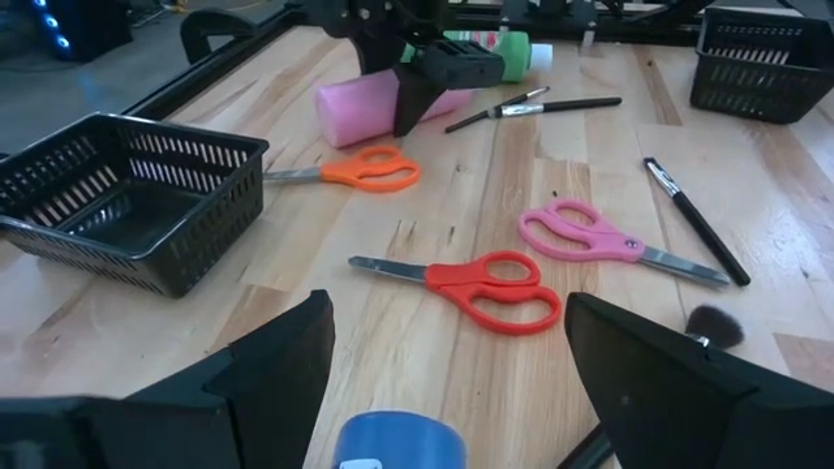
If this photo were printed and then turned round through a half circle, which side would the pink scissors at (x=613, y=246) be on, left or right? Left
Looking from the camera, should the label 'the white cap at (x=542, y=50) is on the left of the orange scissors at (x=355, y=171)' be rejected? Yes
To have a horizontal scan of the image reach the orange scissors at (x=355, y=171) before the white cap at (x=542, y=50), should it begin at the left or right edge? Left
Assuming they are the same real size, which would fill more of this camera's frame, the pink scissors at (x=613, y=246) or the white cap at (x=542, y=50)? The pink scissors
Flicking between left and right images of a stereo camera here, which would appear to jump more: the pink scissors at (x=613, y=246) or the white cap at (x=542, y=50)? The pink scissors
